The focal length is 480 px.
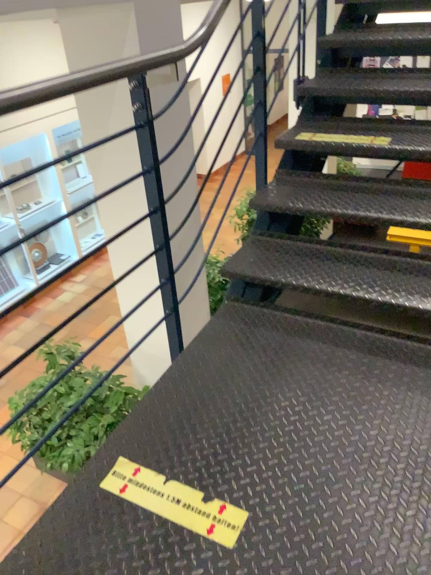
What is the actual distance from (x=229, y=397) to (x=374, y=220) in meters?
0.91

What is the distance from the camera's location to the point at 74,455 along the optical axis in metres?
3.27

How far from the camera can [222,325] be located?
190cm

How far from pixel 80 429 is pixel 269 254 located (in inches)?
80.5

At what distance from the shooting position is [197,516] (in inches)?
47.4

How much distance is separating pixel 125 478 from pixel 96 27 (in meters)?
2.62

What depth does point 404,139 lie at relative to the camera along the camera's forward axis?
2111 mm

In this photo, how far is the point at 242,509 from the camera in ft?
3.97

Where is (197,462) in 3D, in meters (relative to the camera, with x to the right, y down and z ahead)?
(-0.05, 0.51, 1.34)

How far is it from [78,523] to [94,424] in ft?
6.98

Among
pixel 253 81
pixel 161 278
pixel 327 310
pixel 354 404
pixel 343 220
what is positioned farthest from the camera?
pixel 253 81

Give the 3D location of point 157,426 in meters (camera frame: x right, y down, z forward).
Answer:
(-0.18, 0.45, 1.47)

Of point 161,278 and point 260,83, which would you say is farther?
point 260,83

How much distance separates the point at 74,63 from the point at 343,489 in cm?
281

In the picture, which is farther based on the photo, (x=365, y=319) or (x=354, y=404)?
(x=365, y=319)

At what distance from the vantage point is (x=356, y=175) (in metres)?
2.09

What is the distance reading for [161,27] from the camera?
276 cm

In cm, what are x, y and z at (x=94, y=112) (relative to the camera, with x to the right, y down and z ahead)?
(-78, -109, 310)

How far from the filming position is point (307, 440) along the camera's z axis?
54.2 inches

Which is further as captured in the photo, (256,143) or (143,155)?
(256,143)

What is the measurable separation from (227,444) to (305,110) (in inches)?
68.8

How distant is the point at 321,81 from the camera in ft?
7.70

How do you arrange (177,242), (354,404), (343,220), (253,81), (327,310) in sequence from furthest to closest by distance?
(177,242)
(253,81)
(343,220)
(327,310)
(354,404)
